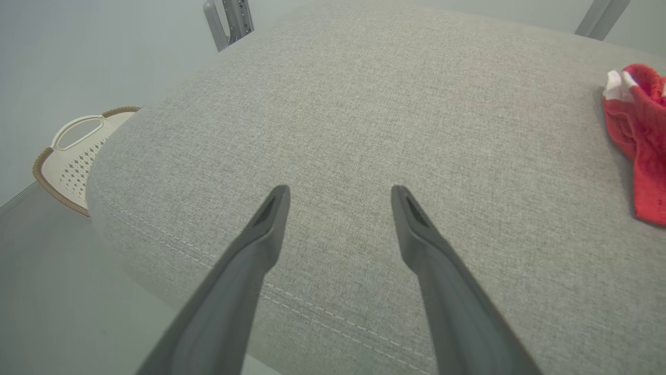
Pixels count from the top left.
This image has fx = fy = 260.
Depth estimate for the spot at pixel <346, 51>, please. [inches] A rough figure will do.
10in
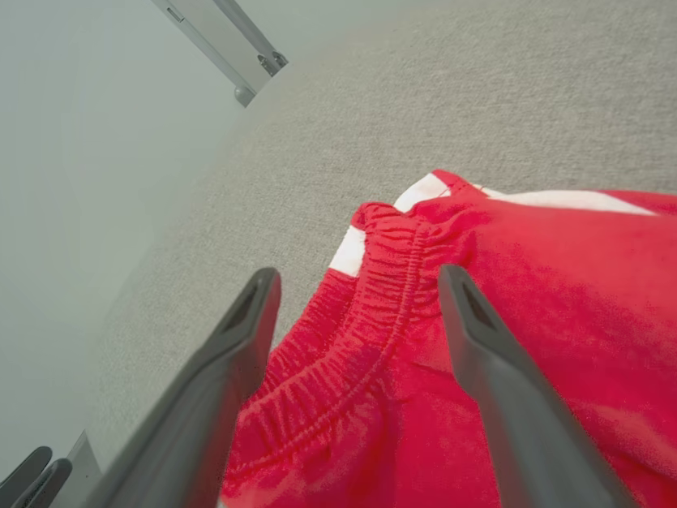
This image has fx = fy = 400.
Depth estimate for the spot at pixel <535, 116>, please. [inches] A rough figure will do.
7in
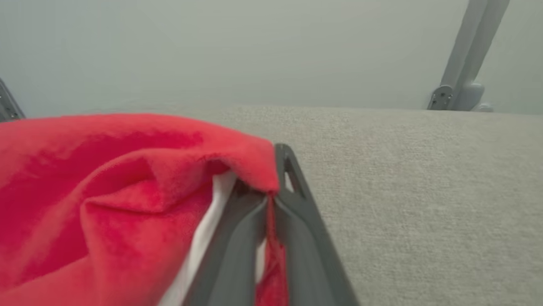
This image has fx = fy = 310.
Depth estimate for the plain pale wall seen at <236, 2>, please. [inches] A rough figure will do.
19in
